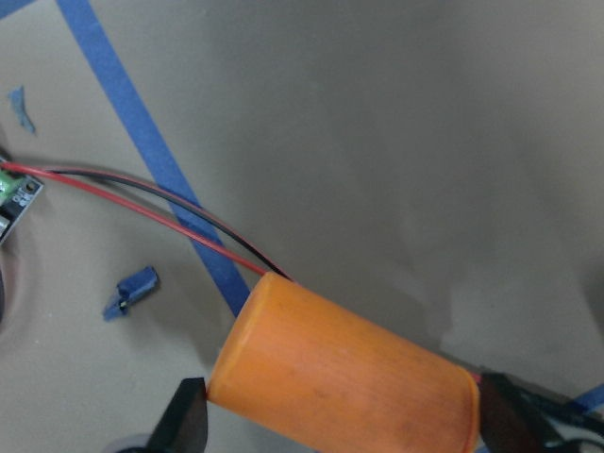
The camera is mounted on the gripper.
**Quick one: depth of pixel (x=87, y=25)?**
15.0 centimetres

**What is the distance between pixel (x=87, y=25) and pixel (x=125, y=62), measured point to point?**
1.8 centimetres

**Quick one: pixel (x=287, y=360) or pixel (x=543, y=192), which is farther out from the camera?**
Pixel (x=543, y=192)

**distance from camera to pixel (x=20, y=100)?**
15.2 centimetres

